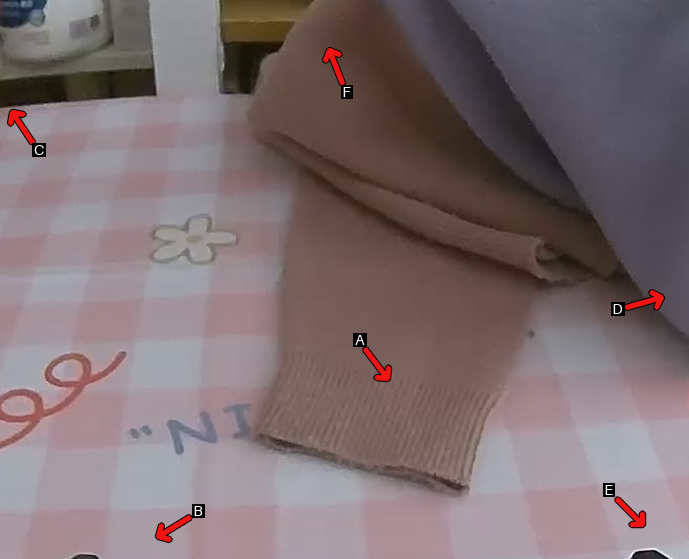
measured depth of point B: 8.6 inches.
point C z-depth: 17.5 inches.
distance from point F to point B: 8.0 inches.
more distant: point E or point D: Point D.
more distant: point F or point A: Point F.
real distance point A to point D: 4.4 inches.
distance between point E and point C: 16.3 inches.
